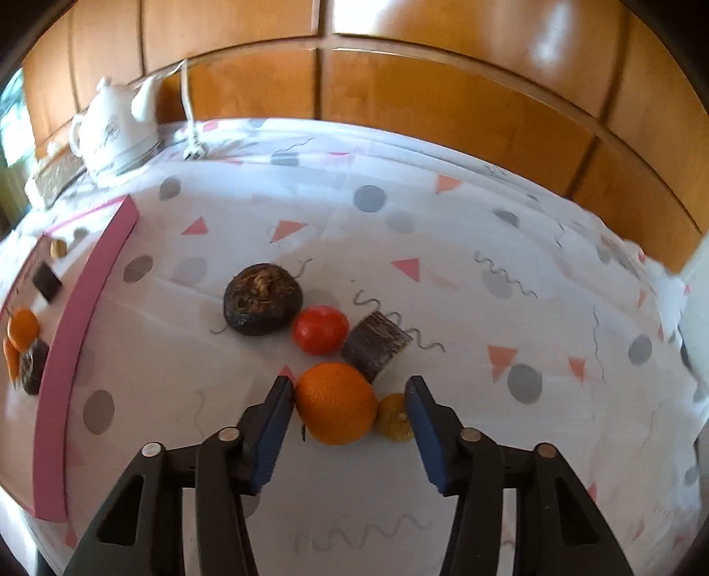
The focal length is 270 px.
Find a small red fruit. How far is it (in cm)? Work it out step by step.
Pixel: (321, 328)
Opposite edges: (311, 354), (329, 306)
Apparent span = √((329 - 311)² + (354 - 306)²) = 51 px
Real span ≈ 2.8 cm
Distance = focal length · real span / apparent span = 270 · 2.8 / 51 = 14.8 cm
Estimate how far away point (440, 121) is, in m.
0.279
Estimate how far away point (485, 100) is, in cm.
23.3
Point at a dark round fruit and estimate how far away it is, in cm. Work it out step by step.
Pixel: (262, 298)
Opposite edges: (223, 314), (297, 283)
Apparent span = √((297 - 223)² + (314 - 283)²) = 80 px
Real span ≈ 4.8 cm
Distance = focal length · real span / apparent span = 270 · 4.8 / 80 = 16.2 cm
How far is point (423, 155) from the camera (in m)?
0.284
